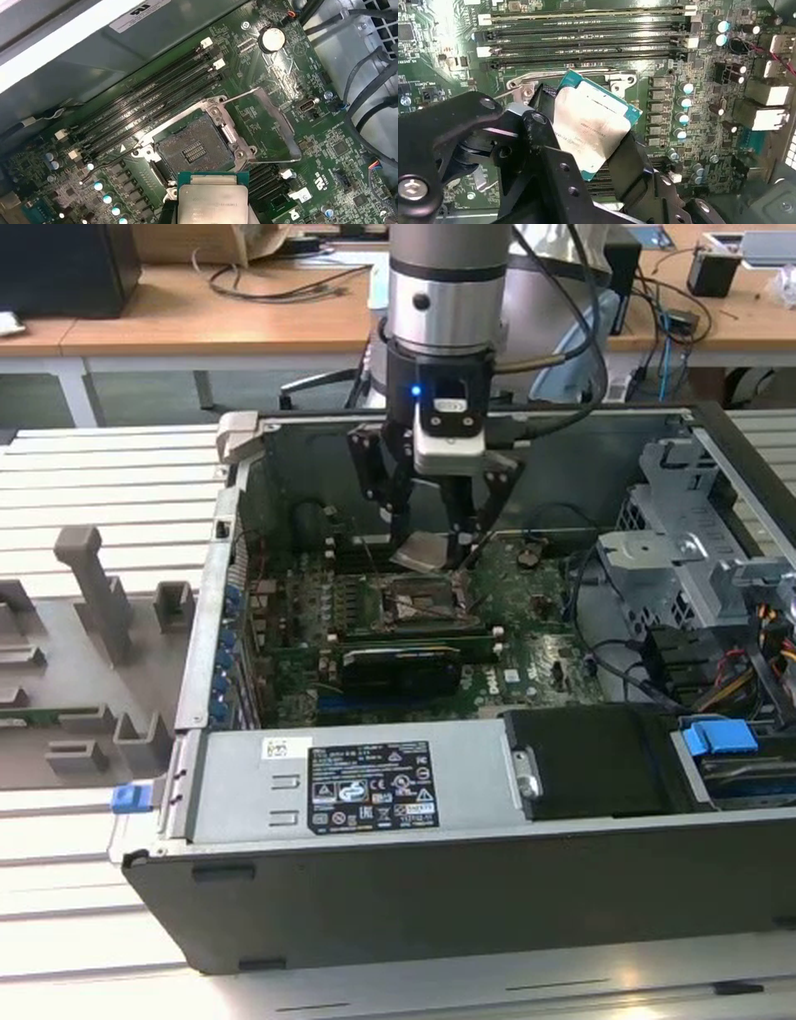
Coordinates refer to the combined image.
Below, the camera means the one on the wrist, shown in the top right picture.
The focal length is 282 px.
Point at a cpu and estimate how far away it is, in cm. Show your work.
Pixel: (591, 133)
Opposite edges: (554, 109), (616, 147)
Size in the image = sqrt((616 - 554)^2 + (147 - 109)^2) = 73 px
Real size: about 4.1 cm
Distance = focal length * real size / size in the image = 282 * 4.1 / 73 = 15.8 cm
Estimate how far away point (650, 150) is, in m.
0.253
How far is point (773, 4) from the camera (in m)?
0.205
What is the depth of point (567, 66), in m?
0.218
